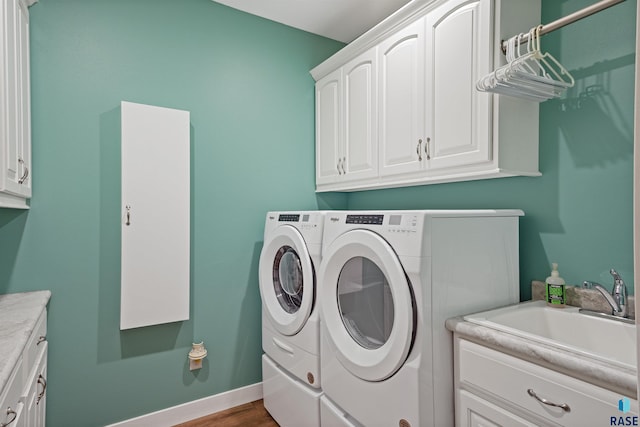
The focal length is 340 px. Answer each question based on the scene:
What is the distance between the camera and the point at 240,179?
2.39 meters

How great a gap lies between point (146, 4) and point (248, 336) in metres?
2.22

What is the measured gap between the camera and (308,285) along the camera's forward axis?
184 centimetres

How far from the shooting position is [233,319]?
235cm

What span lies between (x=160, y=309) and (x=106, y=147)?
3.22 feet

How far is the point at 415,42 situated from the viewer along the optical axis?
5.99 feet

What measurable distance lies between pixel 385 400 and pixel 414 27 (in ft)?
5.97

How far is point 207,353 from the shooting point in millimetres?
2246

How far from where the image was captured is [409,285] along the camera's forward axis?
132 cm

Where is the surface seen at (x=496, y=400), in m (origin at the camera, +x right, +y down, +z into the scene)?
(0.61, 0.64, 1.18)

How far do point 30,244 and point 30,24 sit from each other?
1137 millimetres

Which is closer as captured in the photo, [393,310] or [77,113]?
[393,310]

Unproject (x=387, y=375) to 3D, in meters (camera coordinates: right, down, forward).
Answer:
(0.27, 0.64, 1.37)

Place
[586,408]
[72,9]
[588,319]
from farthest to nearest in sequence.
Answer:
[72,9], [588,319], [586,408]

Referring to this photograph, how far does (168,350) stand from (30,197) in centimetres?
114

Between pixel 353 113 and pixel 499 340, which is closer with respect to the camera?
pixel 499 340

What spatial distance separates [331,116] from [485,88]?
128cm

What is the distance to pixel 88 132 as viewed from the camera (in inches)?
74.8

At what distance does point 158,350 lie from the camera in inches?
82.5

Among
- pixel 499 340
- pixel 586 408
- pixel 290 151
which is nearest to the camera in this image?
pixel 586 408

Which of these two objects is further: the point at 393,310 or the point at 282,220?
the point at 282,220

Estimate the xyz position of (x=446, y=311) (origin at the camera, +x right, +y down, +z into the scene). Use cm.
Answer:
(49, 38, 134)

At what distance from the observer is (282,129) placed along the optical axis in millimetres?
2566
